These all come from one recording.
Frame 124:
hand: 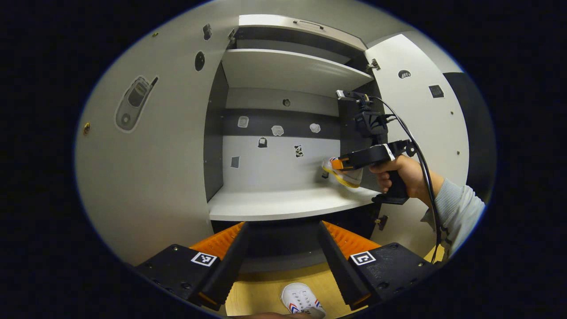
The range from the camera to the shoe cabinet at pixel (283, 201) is 333 mm.
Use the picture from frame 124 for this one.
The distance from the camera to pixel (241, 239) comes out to 110 mm.
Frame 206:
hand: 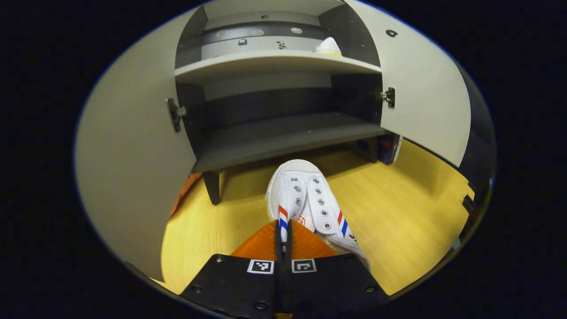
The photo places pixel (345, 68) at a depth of 246 mm.
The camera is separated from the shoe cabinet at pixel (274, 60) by 188 mm.
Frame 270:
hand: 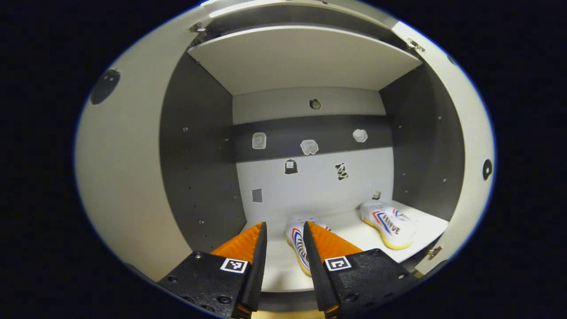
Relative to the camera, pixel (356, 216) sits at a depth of 336 mm.
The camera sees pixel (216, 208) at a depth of 231 mm.
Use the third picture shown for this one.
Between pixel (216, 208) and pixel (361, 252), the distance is 246 mm.
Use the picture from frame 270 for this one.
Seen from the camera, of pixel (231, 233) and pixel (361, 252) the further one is pixel (231, 233).
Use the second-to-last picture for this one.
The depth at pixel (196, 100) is 267 mm.
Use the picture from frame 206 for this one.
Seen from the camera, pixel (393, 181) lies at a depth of 289 mm.
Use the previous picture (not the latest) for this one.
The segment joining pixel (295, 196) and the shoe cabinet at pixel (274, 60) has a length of 252 mm.
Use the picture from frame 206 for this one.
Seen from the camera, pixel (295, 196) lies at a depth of 162 mm.
